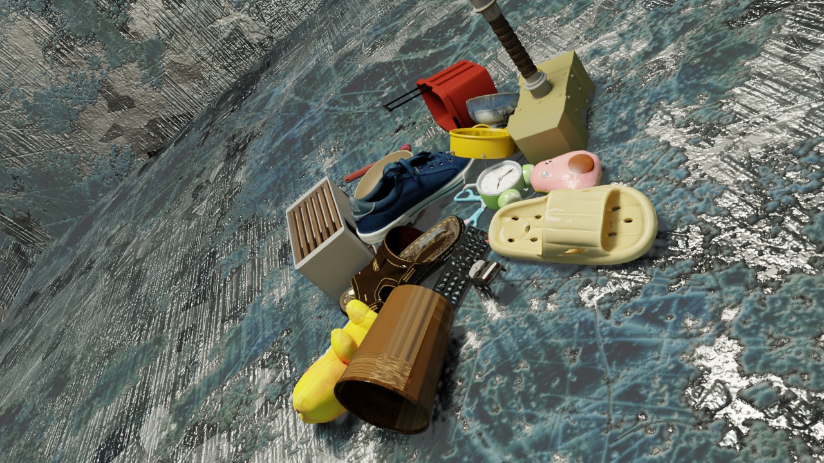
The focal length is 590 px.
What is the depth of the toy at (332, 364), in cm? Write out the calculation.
Edges: (374, 311), (303, 422)
Physical size across the line of sight ~ 20.0 cm
Apparent size = sqrt((374 - 303)**2 + (422 - 311)**2) = 132 px
Distance = focal length * physical size / apparent size = 590 * 20.0 / 132 = 89.4 cm
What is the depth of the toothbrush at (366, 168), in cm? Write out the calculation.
Edges: (343, 180), (411, 146)
Physical size across the line of sight ~ 17.1 cm
Apparent size = sqrt((411 - 343)**2 + (180 - 146)**2) = 76 px
Distance = focal length * physical size / apparent size = 590 * 17.1 / 76 = 132.8 cm
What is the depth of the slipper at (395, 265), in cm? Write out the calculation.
Edges: (342, 313), (458, 217)
Physical size across the line of sight ~ 25.2 cm
Apparent size = sqrt((458 - 342)**2 + (313 - 217)**2) = 151 px
Distance = focal length * physical size / apparent size = 590 * 25.2 / 151 = 98.5 cm
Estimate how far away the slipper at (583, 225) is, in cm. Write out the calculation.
Edges: (489, 224), (658, 224)
Physical size across the line of sight ~ 23.0 cm
Apparent size = 658 - 489 = 169 px
Distance = focal length * physical size / apparent size = 590 * 23.0 / 169 = 80.3 cm
